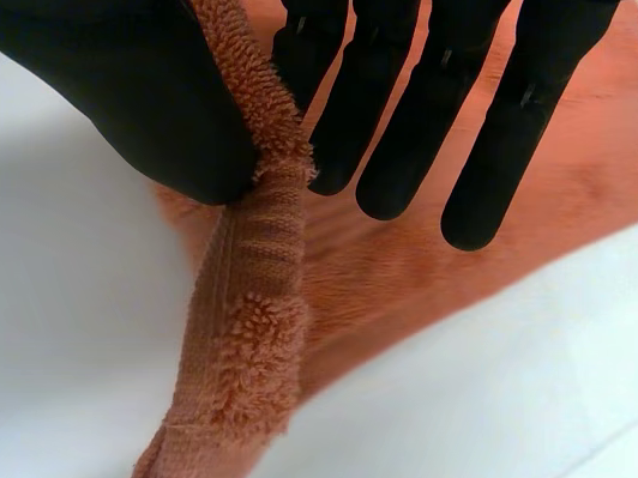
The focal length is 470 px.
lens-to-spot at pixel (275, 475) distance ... 18.6 cm
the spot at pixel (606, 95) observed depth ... 26.9 cm
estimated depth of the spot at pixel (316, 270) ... 19.6 cm
